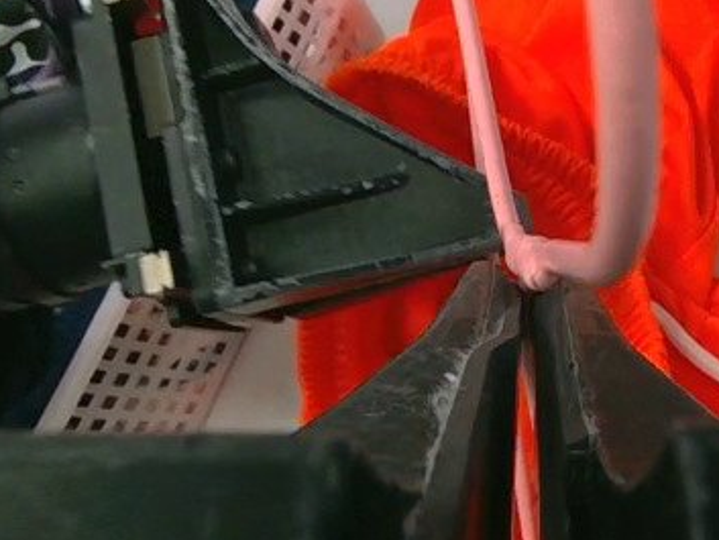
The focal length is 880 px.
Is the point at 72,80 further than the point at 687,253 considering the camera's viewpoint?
No

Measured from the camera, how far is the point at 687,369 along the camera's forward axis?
29.2cm

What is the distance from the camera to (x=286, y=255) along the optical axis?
0.232 m

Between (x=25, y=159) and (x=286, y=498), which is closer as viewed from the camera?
(x=286, y=498)

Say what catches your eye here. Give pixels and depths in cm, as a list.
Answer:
- shorts (715, 78): 33.2 cm

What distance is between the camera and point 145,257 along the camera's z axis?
0.734 feet

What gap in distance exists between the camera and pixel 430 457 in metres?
0.075

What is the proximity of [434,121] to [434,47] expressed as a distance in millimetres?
35

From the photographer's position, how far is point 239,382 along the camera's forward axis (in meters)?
0.472

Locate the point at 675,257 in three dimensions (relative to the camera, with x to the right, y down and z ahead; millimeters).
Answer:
(116, -4, 310)

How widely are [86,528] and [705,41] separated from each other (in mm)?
355

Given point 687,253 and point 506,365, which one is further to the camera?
point 687,253

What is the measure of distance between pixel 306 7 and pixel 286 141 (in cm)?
18.8

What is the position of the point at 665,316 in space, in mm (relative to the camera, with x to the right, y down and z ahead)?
(108, 17, 301)

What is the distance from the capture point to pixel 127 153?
0.760ft

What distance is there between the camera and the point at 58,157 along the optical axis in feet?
0.783

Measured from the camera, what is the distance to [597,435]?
0.078 m

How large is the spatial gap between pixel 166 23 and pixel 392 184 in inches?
2.78
